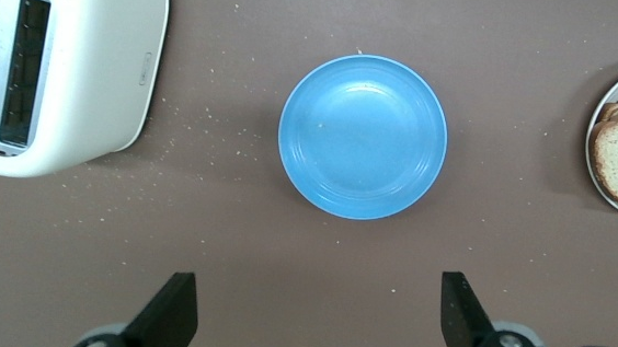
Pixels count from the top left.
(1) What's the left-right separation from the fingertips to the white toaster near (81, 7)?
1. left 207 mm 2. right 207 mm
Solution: 1
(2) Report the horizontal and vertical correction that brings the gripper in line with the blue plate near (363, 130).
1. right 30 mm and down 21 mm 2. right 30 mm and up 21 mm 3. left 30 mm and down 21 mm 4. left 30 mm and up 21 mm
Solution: 2
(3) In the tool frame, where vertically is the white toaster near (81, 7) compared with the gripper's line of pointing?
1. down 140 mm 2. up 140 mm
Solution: 2
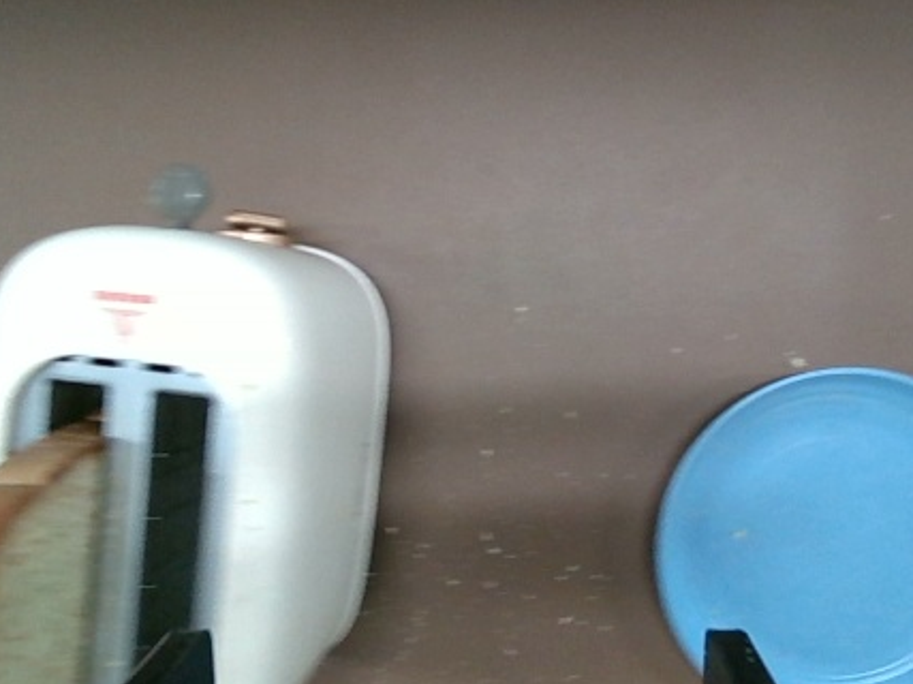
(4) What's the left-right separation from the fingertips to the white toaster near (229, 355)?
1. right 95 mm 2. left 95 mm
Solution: 2
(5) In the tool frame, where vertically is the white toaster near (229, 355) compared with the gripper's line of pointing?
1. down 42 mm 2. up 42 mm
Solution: 2
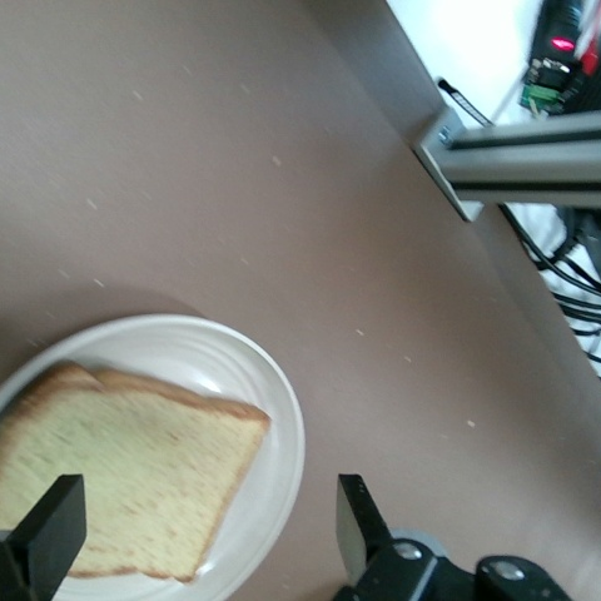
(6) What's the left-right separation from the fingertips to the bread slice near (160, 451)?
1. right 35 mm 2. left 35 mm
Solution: 2
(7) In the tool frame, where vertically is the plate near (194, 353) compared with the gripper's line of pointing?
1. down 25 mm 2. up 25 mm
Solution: 2
